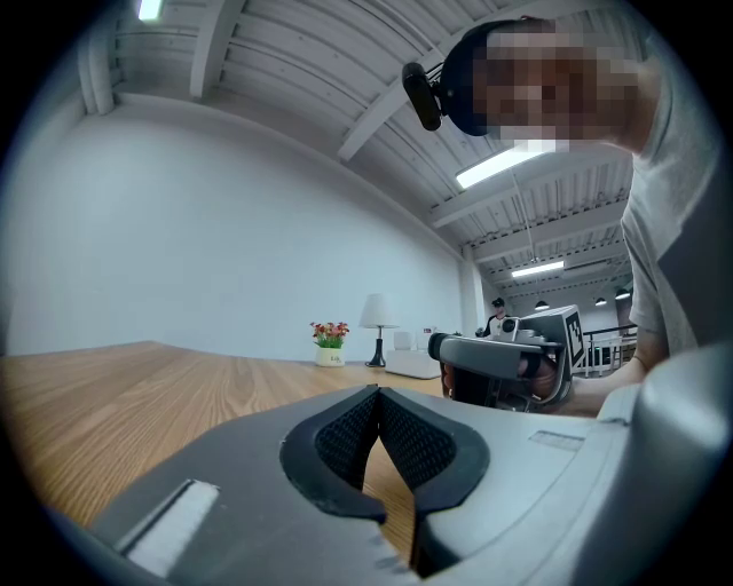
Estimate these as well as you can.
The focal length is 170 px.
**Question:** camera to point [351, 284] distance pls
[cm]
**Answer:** ~156.9 cm

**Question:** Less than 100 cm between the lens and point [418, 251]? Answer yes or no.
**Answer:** no

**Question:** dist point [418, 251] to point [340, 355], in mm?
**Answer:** ~1991 mm

